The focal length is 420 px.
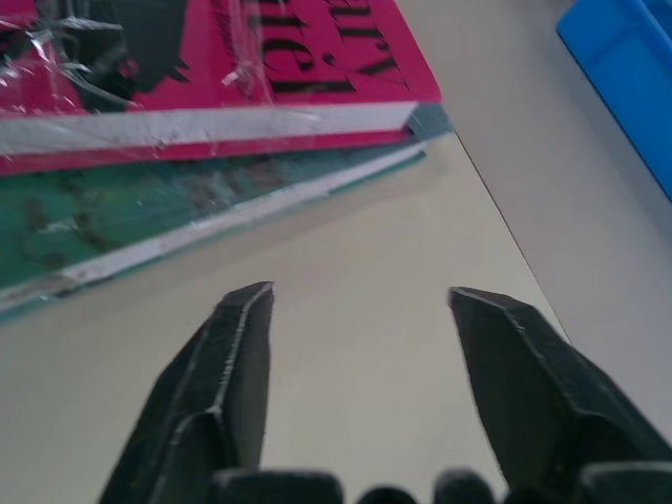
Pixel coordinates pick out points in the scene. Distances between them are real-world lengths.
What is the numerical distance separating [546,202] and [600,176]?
0.064m

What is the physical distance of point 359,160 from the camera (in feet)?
0.674

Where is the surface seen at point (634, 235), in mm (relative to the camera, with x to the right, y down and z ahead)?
(216, -11, 291)

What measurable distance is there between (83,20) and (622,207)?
0.340 metres

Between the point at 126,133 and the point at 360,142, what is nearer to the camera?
the point at 126,133

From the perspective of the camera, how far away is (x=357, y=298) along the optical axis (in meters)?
0.203

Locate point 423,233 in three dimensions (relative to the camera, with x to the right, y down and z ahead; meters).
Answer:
(0.052, -0.010, 0.231)

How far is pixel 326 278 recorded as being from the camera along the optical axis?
0.665 feet

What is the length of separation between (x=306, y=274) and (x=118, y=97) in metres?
0.107

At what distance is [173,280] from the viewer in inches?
7.08

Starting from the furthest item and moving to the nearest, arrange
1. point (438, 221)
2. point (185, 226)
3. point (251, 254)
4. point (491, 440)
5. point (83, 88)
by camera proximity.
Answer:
point (438, 221)
point (251, 254)
point (185, 226)
point (83, 88)
point (491, 440)

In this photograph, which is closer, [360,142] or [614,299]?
[360,142]

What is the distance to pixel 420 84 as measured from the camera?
0.198 meters

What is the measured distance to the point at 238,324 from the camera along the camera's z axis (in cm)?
7.3

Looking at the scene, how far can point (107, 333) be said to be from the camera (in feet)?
0.540

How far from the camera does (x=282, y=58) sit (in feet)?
0.569

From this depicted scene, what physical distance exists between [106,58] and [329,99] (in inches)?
3.26

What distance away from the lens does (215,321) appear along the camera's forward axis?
0.075 metres

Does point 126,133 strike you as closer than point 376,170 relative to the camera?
Yes

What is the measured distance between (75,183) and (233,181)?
2.32 inches

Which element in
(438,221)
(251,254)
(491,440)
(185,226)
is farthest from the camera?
(438,221)

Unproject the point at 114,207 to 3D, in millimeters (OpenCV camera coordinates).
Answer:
(-81, -17, 154)

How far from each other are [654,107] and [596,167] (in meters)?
0.059
